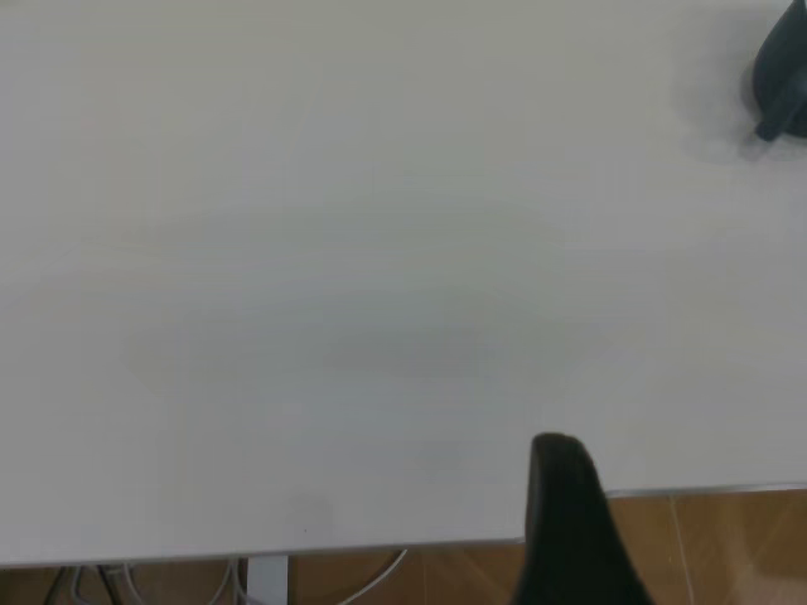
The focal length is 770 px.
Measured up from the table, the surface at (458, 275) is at 0 mm.
